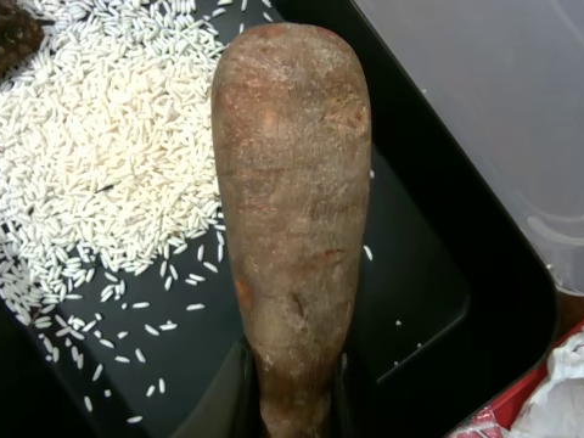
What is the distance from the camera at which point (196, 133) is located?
0.168 metres

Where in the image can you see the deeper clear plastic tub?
[542,108]

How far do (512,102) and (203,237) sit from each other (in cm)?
14.8

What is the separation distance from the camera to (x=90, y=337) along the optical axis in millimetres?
164

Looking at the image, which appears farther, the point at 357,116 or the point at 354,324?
the point at 354,324

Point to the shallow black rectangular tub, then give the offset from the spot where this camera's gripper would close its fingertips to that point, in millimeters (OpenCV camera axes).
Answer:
(431, 292), offset (59, -2, 73)

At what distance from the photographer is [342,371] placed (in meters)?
0.074

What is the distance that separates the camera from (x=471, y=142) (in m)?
0.171

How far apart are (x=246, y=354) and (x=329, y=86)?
5.7 centimetres

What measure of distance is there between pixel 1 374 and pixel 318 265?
5.53 inches

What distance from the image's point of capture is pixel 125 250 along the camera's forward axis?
0.543ft

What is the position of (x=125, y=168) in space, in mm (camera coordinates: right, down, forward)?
(-69, -21, 166)

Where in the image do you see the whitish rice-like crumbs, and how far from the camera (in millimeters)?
(90, 146), 166 millimeters

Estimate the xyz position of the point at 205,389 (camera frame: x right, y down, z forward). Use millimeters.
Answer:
(-36, 71, 164)

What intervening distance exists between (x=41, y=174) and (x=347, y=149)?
0.145 metres

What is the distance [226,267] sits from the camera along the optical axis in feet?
0.546

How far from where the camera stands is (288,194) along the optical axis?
0.250 ft

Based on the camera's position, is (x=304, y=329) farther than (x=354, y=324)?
No

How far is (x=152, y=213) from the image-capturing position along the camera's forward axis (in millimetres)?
166

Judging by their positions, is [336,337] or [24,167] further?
[24,167]
